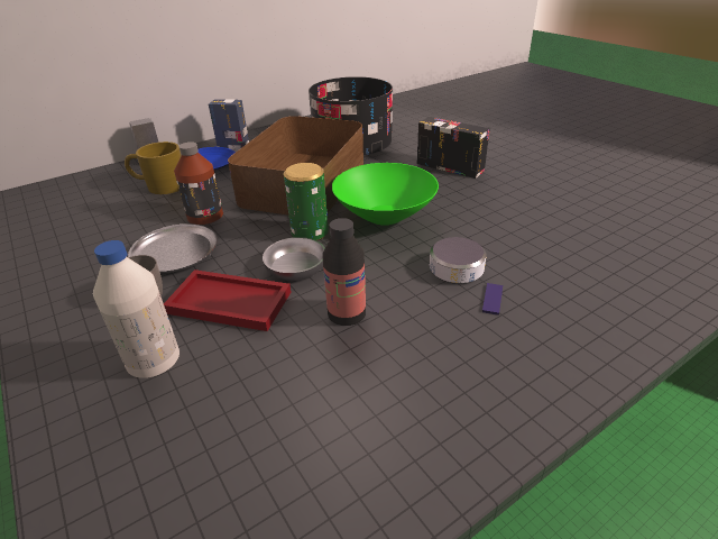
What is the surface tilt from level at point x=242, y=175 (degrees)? around 90 deg
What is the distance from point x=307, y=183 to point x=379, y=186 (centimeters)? around 21.1 cm
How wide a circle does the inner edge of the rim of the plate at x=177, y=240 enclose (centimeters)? around 14.2 cm
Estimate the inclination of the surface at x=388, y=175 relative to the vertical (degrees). around 40 deg
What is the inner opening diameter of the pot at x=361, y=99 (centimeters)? around 19.2 cm
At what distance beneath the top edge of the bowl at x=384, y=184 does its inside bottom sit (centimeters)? around 6.1 cm
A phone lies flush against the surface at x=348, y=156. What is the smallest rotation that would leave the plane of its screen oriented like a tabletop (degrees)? around 90 deg
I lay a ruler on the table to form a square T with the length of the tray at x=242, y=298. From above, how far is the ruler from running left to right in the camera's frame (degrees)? around 73 deg
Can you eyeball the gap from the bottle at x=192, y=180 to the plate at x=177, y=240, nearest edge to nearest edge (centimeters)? around 2.0 cm
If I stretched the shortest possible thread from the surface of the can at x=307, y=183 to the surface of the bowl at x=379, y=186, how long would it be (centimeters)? around 1.9 cm
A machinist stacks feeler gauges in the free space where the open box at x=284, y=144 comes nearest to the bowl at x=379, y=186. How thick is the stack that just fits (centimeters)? around 1.2 cm
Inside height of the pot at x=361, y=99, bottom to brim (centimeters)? around 12.5 cm
